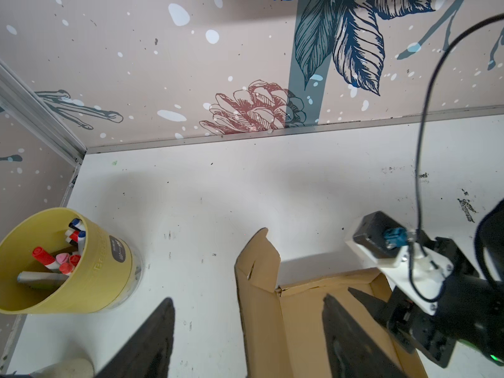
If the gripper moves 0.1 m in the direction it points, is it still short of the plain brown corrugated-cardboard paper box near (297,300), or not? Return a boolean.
true
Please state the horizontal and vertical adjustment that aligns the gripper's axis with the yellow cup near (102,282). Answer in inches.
To center the yellow cup near (102,282) on the tool axis, the gripper moves 7.5 in left and 5.9 in down.
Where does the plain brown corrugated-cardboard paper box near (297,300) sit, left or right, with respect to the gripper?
Right, I think.
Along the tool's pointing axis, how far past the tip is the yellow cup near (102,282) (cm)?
Something like 14.1 cm.
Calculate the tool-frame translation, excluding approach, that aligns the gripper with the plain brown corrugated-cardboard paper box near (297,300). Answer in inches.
The alignment correction needed for the plain brown corrugated-cardboard paper box near (297,300) in the gripper's frame is 3.4 in right and 9.1 in down.
